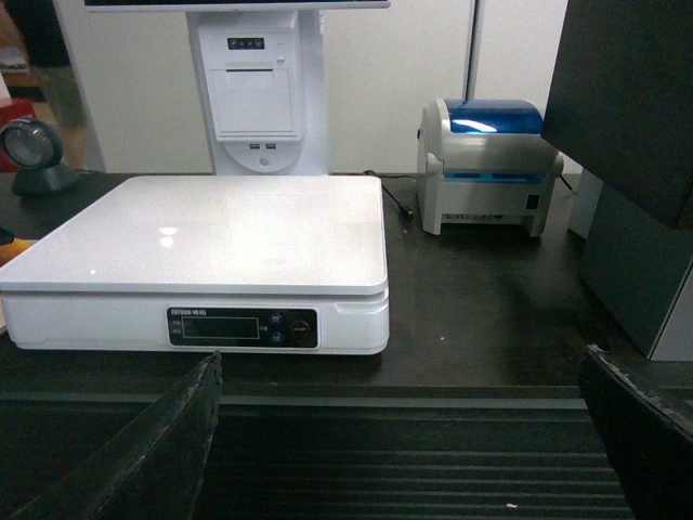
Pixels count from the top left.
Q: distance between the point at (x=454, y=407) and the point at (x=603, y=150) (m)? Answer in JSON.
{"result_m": 0.262}
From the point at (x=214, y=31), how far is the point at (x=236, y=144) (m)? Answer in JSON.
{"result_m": 0.150}
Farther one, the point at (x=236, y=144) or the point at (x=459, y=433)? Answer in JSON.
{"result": "point at (x=236, y=144)"}
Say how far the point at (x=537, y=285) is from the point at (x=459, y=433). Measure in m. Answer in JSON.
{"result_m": 0.219}
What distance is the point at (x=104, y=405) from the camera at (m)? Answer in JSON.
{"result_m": 0.403}
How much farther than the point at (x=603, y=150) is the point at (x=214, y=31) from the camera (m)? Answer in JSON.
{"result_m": 0.180}
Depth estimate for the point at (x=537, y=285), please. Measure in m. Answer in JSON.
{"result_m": 0.530}
